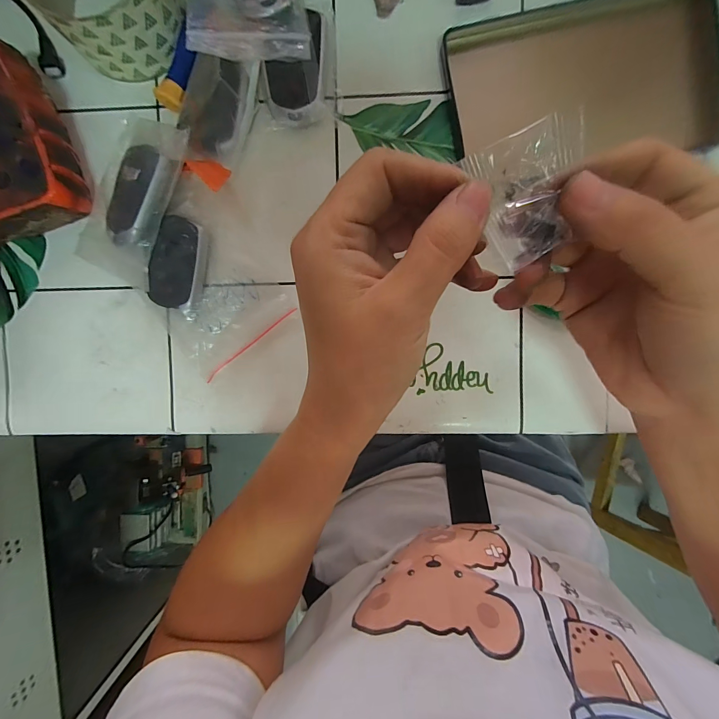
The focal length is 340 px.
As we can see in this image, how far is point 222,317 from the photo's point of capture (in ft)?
0.74

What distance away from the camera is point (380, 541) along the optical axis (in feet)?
0.97

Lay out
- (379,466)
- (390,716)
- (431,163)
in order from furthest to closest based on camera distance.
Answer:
1. (379,466)
2. (390,716)
3. (431,163)

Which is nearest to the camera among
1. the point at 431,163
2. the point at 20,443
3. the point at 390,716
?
the point at 431,163

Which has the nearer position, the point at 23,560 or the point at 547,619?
the point at 547,619

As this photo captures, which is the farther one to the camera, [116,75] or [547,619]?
[116,75]

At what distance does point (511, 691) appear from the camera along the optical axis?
15.4 centimetres

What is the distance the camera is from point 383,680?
0.520ft

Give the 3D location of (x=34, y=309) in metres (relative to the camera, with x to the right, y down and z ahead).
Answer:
(-0.230, -0.035, 0.241)

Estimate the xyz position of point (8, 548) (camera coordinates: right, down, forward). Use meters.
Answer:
(-0.468, 0.252, 0.454)

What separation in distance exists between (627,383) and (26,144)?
1.102 ft

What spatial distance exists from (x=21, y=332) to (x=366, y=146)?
27.5 centimetres

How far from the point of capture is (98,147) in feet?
0.75

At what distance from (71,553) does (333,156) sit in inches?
38.97

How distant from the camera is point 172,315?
0.23 meters

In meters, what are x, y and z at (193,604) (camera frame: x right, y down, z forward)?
(-0.099, 0.147, 0.204)

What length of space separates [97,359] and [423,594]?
0.26m

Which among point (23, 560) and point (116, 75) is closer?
point (116, 75)

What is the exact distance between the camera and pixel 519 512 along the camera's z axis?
0.30m

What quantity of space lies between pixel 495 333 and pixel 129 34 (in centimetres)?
28.3

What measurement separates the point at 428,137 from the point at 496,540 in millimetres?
279

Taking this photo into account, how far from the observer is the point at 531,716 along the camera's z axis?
0.483 feet

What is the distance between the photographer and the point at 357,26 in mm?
220
